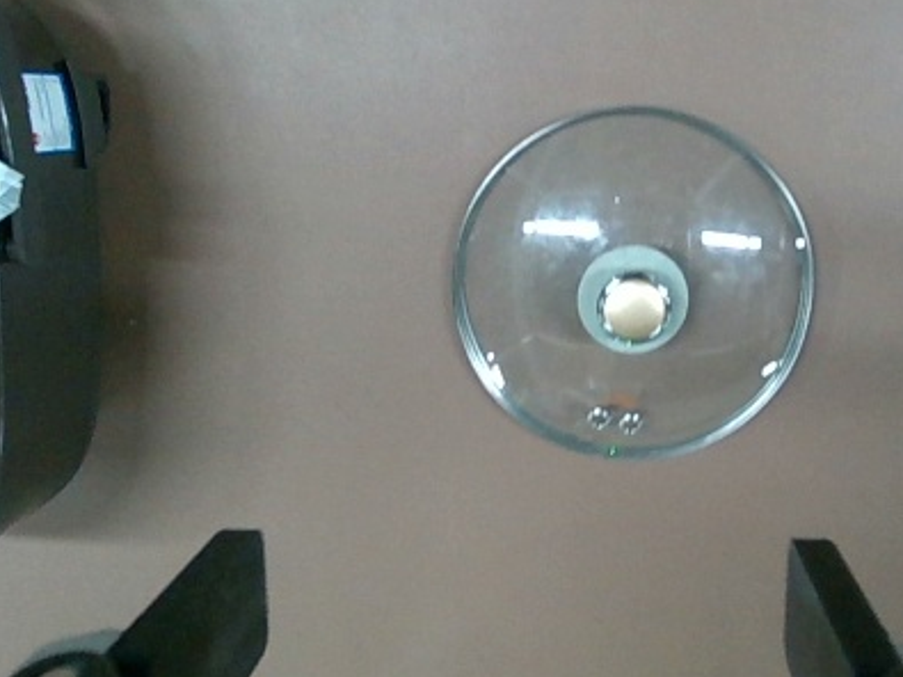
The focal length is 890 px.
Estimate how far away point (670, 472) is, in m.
0.618
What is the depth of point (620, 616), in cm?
63.5
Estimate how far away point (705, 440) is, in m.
0.612
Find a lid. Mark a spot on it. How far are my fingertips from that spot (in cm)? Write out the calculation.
Where the fingertips would meet: at (527, 587), depth ≈ 16.4 cm
Lid: at (634, 264), depth ≈ 56.1 cm
Ahead = object depth − fingertip depth = 56.1 − 16.4 = 39.7 cm
Right of the fingertips ≈ 4.3 cm
Down from the fingertips ≈ -5.5 cm
Distance = √(ahead² + right² + down²) = √(39.7² + 4.3² + (-5.5)²) = 40.3 cm
